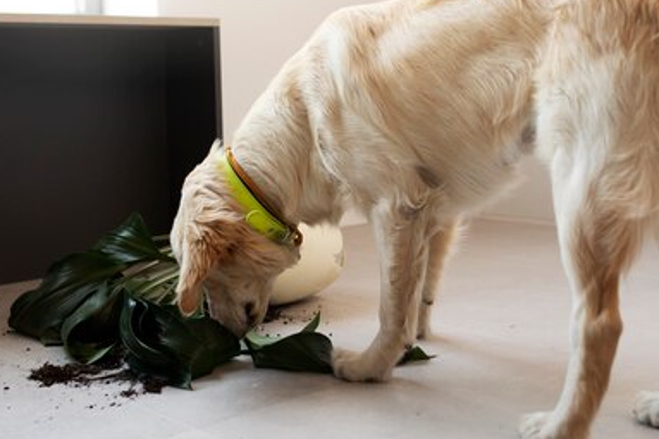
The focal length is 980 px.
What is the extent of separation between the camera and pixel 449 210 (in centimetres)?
259

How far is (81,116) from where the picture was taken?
14.3ft

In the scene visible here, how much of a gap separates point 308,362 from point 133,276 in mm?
785

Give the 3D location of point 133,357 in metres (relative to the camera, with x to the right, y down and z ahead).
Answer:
(-0.55, 0.39, 2.80)

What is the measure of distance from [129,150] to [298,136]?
6.70 feet

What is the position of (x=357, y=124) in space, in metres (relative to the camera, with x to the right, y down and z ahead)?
(0.07, -0.24, 2.52)

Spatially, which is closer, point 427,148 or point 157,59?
point 427,148

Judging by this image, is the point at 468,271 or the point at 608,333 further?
the point at 468,271

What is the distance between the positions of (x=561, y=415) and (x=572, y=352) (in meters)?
0.14

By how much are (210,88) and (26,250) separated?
1037 mm

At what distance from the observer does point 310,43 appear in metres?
2.69

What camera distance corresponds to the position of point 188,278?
260 centimetres

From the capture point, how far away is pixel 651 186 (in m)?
1.96

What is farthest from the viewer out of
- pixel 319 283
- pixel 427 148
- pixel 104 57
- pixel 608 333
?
pixel 104 57

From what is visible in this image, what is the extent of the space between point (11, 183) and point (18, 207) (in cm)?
11

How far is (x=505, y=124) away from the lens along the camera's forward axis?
2289mm

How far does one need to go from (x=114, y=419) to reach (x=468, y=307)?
4.95ft

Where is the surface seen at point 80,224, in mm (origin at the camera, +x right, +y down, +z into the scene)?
(-1103, 21, 4385)

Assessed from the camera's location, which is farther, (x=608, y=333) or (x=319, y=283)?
(x=319, y=283)

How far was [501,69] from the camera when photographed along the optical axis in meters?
2.26

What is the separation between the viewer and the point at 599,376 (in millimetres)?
2074

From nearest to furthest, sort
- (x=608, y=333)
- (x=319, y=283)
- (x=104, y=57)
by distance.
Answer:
(x=608, y=333) < (x=319, y=283) < (x=104, y=57)

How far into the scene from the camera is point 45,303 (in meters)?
3.26
